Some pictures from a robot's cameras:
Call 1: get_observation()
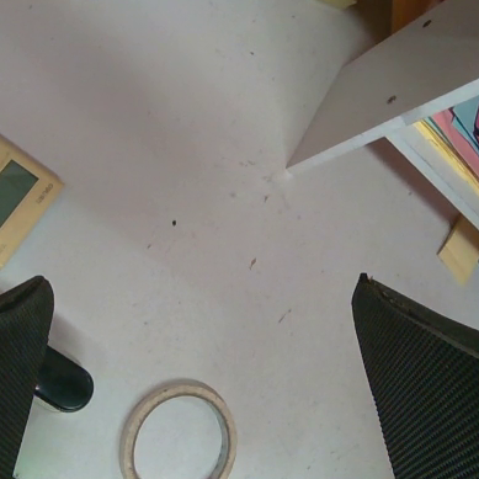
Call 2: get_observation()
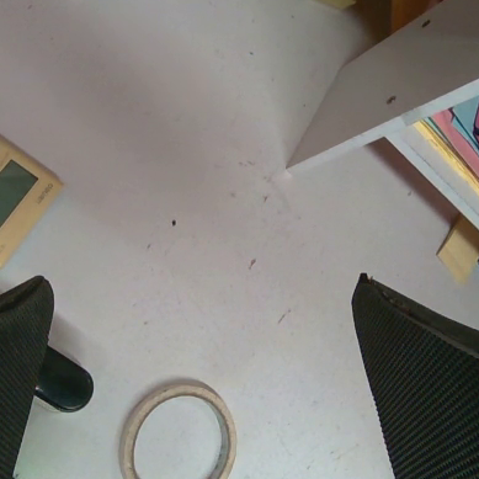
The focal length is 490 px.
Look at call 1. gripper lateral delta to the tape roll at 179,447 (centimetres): 2.0 to the left
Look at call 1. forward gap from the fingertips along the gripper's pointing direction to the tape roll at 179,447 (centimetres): 2.6
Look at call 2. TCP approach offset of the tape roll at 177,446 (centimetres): 2.7
